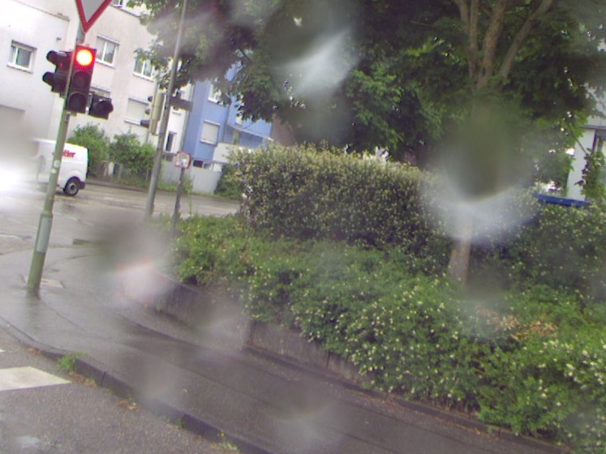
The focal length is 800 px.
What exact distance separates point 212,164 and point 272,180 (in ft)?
147

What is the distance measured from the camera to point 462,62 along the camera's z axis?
950 centimetres

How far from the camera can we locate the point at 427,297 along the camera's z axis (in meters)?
7.25

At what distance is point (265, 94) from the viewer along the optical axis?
1486 cm

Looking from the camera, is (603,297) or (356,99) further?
(356,99)

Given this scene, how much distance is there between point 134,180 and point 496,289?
124 feet

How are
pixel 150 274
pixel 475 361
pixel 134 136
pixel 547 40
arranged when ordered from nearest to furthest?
pixel 475 361, pixel 547 40, pixel 150 274, pixel 134 136

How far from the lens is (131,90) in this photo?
46908 mm

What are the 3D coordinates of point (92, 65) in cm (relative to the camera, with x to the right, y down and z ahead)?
(-1186, -872, 4382)

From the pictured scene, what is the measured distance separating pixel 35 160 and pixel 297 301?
23.0 m

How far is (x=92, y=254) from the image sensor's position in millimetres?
15805

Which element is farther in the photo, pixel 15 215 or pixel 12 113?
pixel 12 113

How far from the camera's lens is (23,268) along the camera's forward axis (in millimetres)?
11677

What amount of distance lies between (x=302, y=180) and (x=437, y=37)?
2637mm

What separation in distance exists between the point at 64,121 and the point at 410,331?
39.4 m

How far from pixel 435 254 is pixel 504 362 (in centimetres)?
214

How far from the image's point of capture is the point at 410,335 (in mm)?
6886

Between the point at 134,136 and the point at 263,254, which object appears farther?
the point at 134,136

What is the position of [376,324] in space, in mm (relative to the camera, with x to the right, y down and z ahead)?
(620, 806, 7029)

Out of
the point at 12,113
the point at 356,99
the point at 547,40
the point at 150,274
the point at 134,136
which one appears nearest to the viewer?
the point at 547,40

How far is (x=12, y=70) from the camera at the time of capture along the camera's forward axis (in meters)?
40.5

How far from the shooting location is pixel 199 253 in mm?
9293

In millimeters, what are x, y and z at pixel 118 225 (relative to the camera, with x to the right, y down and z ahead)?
(-5568, -28, 23684)
